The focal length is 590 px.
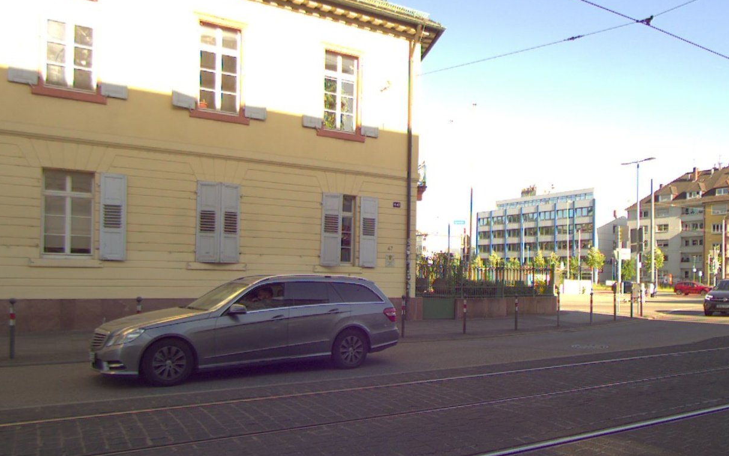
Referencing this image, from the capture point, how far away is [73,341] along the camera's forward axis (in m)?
12.3

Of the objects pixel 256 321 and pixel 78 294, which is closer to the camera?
pixel 256 321

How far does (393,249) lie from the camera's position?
18387mm

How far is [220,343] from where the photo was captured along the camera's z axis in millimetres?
8604

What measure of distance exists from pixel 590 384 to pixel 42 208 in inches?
518

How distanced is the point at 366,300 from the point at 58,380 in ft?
15.3

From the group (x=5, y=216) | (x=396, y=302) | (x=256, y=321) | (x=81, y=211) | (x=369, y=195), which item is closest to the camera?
(x=256, y=321)

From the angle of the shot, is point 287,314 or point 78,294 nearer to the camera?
point 287,314

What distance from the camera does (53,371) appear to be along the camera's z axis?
359 inches

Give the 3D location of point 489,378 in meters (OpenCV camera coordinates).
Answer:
(1.71, 1.96, 7.85)

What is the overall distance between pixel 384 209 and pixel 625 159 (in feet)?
85.1

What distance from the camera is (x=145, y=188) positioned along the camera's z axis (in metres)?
15.2

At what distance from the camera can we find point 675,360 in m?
9.45

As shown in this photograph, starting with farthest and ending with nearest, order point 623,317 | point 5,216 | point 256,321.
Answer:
1. point 623,317
2. point 5,216
3. point 256,321

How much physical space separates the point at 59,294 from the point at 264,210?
5333mm

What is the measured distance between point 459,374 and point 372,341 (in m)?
2.20

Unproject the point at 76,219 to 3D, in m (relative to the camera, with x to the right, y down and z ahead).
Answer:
(-7.04, -0.17, 15.05)

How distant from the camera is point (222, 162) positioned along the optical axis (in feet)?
52.7

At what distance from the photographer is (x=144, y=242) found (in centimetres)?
1512

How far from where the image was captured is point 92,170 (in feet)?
48.2

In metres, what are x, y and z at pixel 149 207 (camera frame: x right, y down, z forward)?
(-5.33, -0.47, 15.22)

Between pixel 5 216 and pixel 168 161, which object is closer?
pixel 5 216

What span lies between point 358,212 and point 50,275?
26.6 ft
